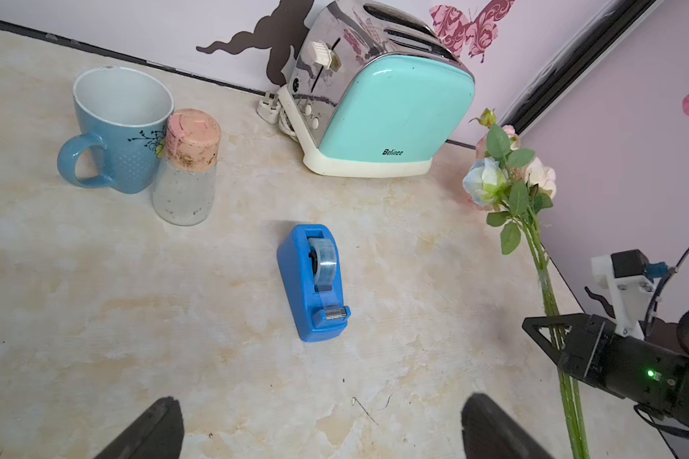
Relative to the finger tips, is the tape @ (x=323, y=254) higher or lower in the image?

In the image, the tape @ (x=323, y=254) appears higher than the finger tips.

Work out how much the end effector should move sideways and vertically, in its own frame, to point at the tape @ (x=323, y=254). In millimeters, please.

It's 5 millimeters right and 102 millimeters down in the gripper's frame.

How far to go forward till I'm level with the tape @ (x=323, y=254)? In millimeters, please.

Something like 250 millimeters.

